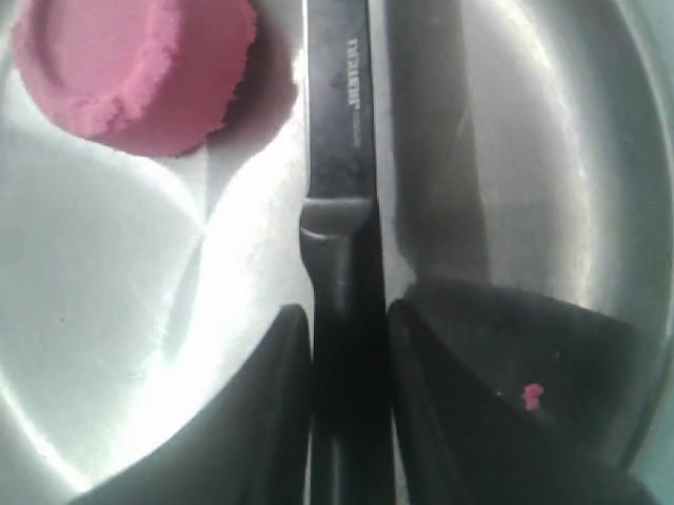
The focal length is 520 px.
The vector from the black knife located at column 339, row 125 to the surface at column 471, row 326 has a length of 6.5 centimeters.
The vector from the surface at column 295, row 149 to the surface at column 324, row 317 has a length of 7.3 centimeters.
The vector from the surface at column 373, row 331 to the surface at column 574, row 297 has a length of 5.9 centimeters.
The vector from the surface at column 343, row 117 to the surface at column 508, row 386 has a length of 8.0 centimeters.
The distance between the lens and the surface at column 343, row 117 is 11.6 centimeters.
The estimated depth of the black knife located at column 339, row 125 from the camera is 11.5 centimeters.
